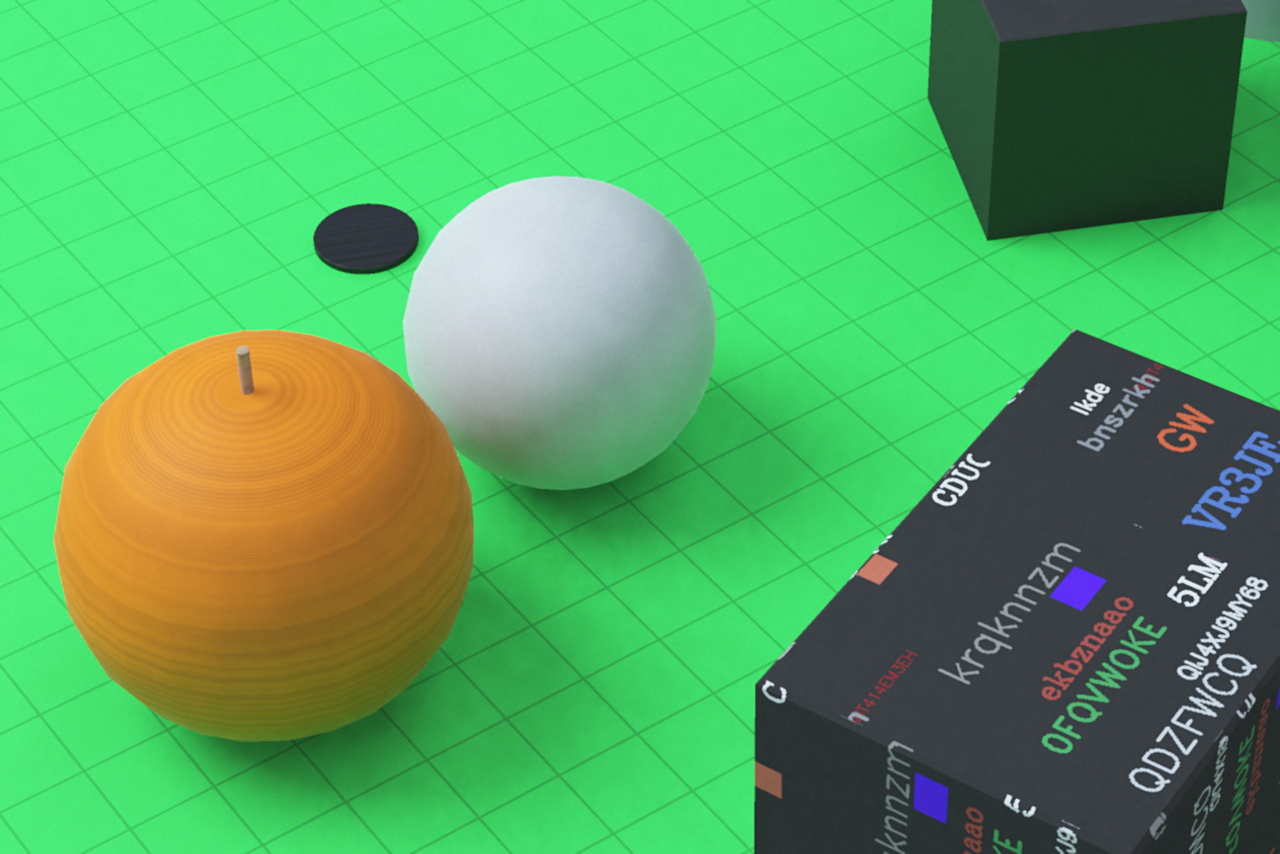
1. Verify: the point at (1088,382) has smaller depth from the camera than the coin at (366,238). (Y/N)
Y.
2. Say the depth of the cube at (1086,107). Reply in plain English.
Somewhere near 30.5 inches.
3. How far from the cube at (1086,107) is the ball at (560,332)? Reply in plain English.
6.1 inches or so.
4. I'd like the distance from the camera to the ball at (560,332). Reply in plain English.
It's roughly 27.1 inches from the lens.
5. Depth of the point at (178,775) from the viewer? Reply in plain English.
It's roughly 26.5 inches from the lens.
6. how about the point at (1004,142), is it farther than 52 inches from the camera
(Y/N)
N.
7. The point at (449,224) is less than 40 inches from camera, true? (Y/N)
Y.
